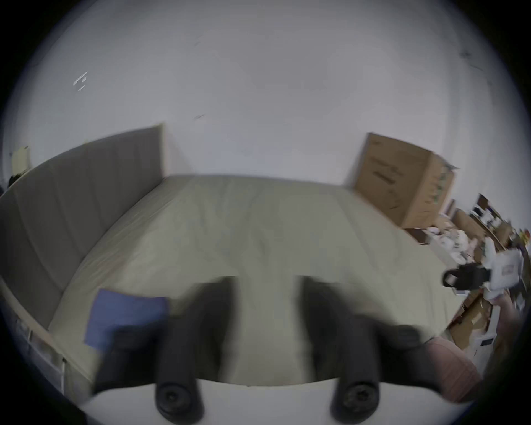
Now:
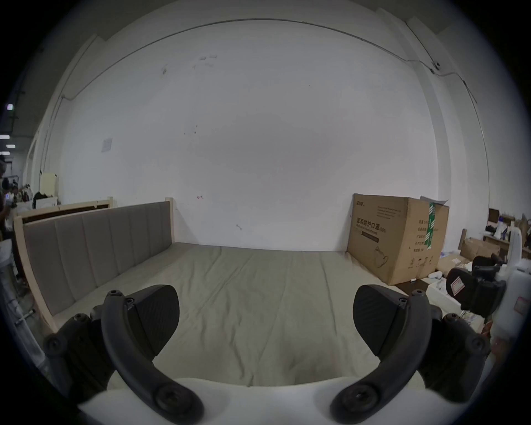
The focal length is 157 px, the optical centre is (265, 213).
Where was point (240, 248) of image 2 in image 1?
[246, 177]
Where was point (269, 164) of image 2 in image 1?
[286, 84]
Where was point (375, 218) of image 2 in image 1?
[391, 161]
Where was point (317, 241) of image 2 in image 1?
[327, 173]
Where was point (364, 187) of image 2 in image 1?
[378, 129]
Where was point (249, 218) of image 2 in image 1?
[258, 142]
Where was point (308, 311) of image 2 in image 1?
[347, 247]
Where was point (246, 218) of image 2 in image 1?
[254, 142]
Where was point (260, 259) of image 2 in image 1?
[274, 189]
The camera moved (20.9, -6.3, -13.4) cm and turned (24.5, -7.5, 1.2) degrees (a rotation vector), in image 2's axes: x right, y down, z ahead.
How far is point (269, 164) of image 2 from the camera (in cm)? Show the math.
Same point in image 1: (286, 84)
Lens distortion: too large to triangulate
Estimated depth ≈ 116.4 cm
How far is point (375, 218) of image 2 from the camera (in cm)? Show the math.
Same point in image 1: (391, 161)
Lens distortion: too large to triangulate
Estimated depth ≈ 88.7 cm
